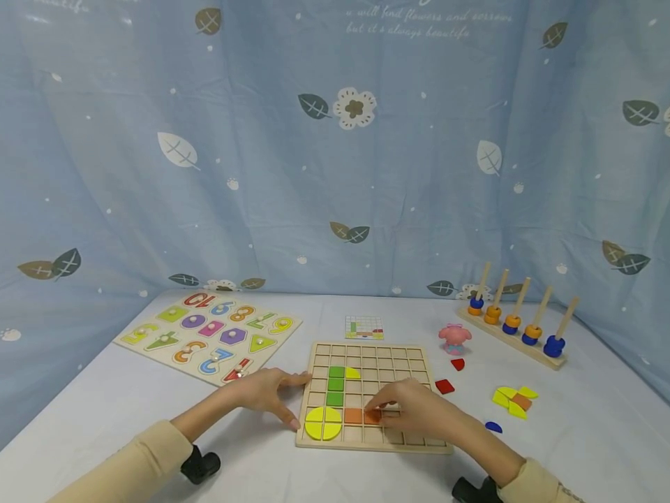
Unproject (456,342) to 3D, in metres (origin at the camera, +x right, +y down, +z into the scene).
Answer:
(0.236, 0.196, 0.622)

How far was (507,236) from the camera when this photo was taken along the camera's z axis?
2.472 ft

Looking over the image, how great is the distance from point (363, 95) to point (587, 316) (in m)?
0.707

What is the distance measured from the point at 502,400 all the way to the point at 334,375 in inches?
11.08

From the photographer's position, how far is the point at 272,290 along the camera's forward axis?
816mm

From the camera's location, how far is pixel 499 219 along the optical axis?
2.311ft

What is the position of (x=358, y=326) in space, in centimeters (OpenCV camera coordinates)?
(5.1, 17.9, 69.4)

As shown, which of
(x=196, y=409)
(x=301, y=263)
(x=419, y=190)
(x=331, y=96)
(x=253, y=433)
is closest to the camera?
(x=196, y=409)

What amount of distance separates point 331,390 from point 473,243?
1.531 ft

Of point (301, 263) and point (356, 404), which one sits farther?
point (301, 263)

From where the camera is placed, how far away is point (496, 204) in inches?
27.30

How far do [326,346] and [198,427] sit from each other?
0.287 metres

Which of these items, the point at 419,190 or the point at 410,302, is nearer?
the point at 419,190

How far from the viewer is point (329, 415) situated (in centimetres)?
48.7

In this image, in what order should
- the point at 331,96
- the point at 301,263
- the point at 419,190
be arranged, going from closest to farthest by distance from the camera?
1. the point at 331,96
2. the point at 419,190
3. the point at 301,263

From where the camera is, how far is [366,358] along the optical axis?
1.972 ft

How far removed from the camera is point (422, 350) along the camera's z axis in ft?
2.058

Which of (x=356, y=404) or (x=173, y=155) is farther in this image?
(x=173, y=155)

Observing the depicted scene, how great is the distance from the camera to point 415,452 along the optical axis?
44.1 cm

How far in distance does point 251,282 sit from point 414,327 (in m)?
0.402

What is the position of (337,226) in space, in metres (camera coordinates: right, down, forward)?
(0.005, -0.061, 0.718)

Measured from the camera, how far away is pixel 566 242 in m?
0.696

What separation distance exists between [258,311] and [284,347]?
0.455ft
